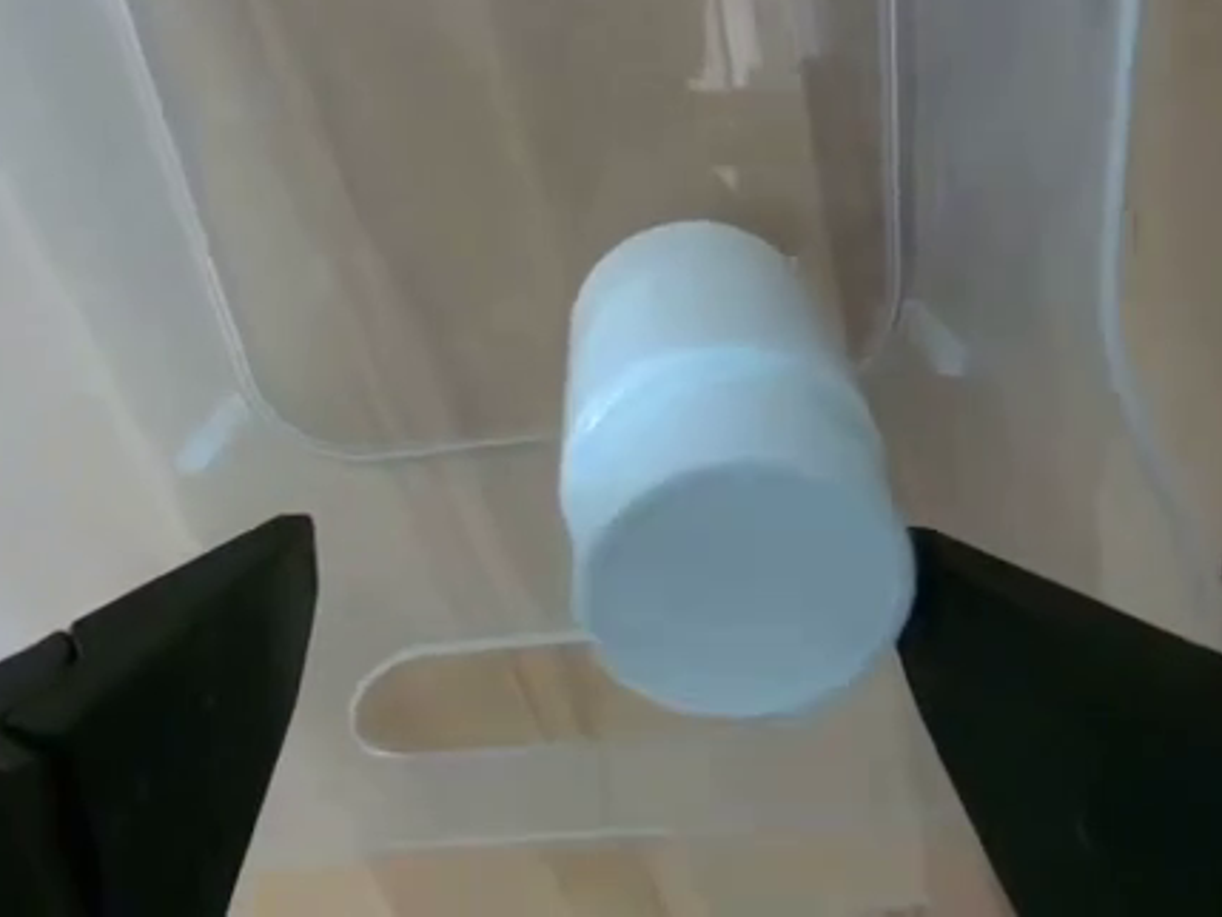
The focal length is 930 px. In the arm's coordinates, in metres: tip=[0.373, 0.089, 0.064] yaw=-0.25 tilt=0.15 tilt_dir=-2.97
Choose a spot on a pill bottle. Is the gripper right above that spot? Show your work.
Pill bottle: pixel (736, 474)
Going straight down, the gripper lands at: (618, 573)
Error right in the picture ≈ 0.012 m
Error up in the picture ≈ 0.018 m
Picture right, in the arm's axes = (cos(yaw), sin(yaw)) = (cos(-0.25), sin(-0.25)) = (0.969, -0.247)
Picture up, in the arm's axes = (-sin(yaw), cos(yaw)) = (0.247, 0.969)
Move = error right * picture right + error up * picture up = 0.012 * (0.969, -0.247) + 0.018 * (0.247, 0.969) = (0.016, 0.014) m
Target = tip + move = (0.373, 0.089) + (0.016, 0.014) = (0.389, 0.103) m
Length of the move = sqrt(0.016^2 + 0.014^2) = 0.021 m
Lined up (within 0.02 m)? 0.021 >= 0.02, so no
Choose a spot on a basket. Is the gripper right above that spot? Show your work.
Basket: pixel (468, 232)
Going straight down, the gripper lands at: (618, 573)
Error right in the picture ≈ -0.030 m
Error up in the picture ≈ 0.026 m
Picture right, in the arm's axes = (cos(yaw), sin(yaw)) = (cos(-0.25), sin(-0.25)) = (0.969, -0.247)
Picture up, in the arm's axes = (-sin(yaw), cos(yaw)) = (0.247, 0.969)
Move = error right * picture right + error up * picture up = -0.030 * (0.969, -0.247) + 0.026 * (0.247, 0.969) = (-0.023, 0.033) m
Target = tip + move = (0.373, 0.089) + (-0.023, 0.033) = (0.350, 0.122) m
Length of the move = sqrt((-0.023)^2 + 0.033^2) = 0.040 m
Lined up (within 0.02 m)? 0.040 >= 0.02, so no
